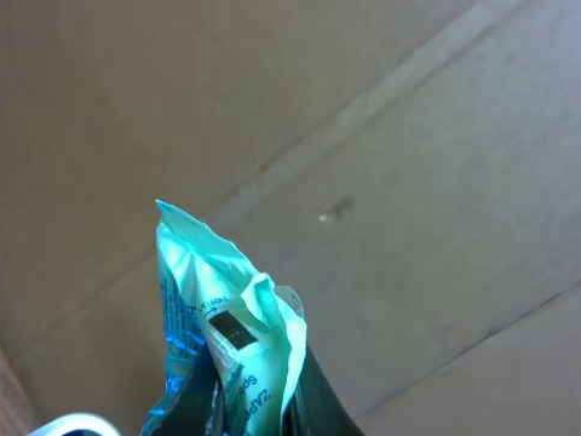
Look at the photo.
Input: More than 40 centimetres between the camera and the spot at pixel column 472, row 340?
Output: no
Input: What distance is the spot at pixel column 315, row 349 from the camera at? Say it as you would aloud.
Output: twenty-two centimetres
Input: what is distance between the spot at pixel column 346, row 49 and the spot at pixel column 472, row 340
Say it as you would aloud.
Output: seventeen centimetres
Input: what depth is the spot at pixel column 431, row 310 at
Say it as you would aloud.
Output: twenty-two centimetres
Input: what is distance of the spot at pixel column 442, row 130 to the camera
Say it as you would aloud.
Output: twenty-two centimetres
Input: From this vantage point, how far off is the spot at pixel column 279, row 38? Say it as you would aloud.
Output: twenty-four centimetres
